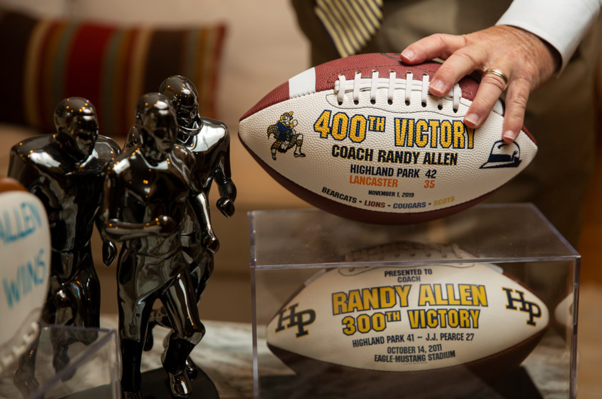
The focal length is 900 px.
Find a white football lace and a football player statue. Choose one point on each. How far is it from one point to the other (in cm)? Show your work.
White football lace: at (391, 88), depth ≈ 84.6 cm
Football player statue: at (203, 176), depth ≈ 82.4 cm
Gap in the image plane ≈ 19.4 cm
Depth gap = 84.6 − 82.4 = 2.2 cm
Total distance = √(gap in the image plane² + depth gap²) = √(19.4² + 2.2²) = 19.5 cm
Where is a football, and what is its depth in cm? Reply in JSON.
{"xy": [380, 140], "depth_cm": 83.4}
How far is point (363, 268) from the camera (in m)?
0.865
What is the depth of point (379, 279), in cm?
86.0
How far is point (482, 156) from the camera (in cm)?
85.1
